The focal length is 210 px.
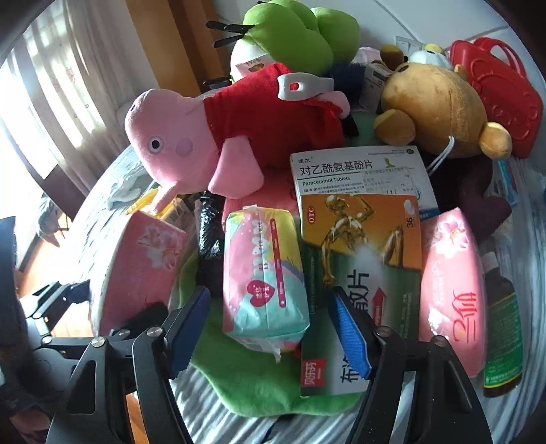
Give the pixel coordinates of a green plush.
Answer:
(290, 29)

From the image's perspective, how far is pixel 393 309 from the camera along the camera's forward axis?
0.11m

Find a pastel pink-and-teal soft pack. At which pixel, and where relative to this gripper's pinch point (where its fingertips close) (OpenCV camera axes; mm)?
(262, 273), offset (-4, -16, -22)

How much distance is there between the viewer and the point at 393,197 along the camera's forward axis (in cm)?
11.7

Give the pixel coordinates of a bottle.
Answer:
(501, 324)

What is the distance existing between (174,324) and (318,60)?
254mm

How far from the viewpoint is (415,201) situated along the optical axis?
0.378 feet

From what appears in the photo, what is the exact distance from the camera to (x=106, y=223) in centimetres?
29.5

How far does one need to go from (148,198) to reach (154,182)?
0.11 meters

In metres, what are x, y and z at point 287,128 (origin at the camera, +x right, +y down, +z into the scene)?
(0.014, -0.076, 0.140)

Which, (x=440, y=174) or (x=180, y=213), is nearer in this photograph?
(x=440, y=174)

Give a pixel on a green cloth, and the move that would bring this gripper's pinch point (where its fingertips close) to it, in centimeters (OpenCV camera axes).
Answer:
(248,379), offset (-1.7, 7.9, 0.9)

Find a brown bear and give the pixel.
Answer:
[434,99]

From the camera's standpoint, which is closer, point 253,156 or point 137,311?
point 137,311

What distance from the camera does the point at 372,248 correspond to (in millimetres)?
115

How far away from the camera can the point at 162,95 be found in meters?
0.13

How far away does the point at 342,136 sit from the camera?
146mm

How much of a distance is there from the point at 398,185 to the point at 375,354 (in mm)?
127

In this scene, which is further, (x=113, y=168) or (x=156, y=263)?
(x=113, y=168)

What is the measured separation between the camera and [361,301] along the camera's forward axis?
112 millimetres

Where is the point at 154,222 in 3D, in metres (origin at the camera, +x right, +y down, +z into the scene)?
(-0.080, -0.007, 0.131)

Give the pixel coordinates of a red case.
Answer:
(501, 92)

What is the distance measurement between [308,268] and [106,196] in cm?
45.3
